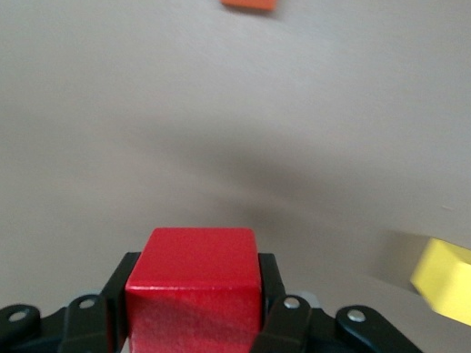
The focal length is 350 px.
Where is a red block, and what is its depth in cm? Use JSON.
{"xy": [193, 288], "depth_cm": 12.4}
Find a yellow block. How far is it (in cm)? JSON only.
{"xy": [461, 284], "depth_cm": 28.4}
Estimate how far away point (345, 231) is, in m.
0.336
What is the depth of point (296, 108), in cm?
32.4
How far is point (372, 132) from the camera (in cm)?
32.0
